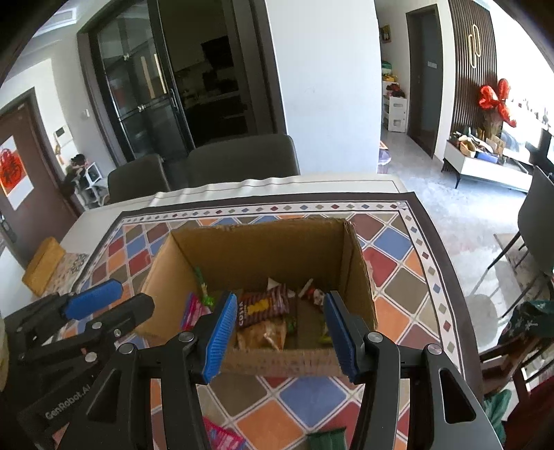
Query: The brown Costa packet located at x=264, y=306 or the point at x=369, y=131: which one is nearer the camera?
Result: the brown Costa packet located at x=264, y=306
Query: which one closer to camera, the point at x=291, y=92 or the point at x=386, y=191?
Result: the point at x=386, y=191
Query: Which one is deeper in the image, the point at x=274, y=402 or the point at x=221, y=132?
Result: the point at x=221, y=132
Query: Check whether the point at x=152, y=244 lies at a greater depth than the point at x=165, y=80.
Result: no
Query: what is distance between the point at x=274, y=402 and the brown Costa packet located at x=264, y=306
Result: 13.8 centimeters
